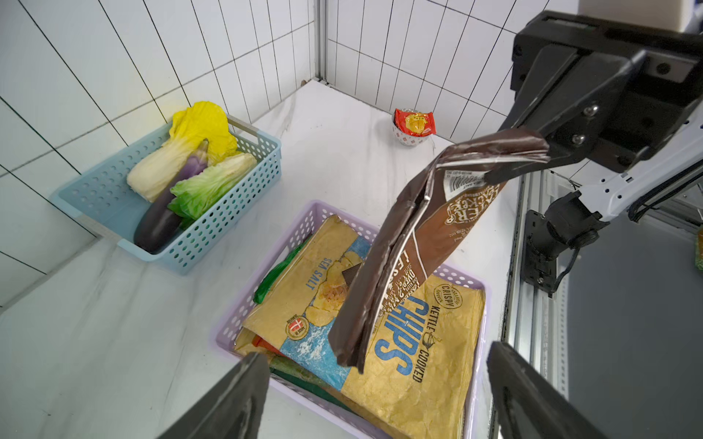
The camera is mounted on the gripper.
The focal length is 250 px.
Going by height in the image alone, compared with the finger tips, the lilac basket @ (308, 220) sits higher.
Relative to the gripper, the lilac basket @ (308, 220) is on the left.
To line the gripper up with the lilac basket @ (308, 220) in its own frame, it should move 9.8 centimetres to the left and 11.2 centimetres down.
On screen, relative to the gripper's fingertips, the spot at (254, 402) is lower.
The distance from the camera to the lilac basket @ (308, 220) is 44.4 centimetres.
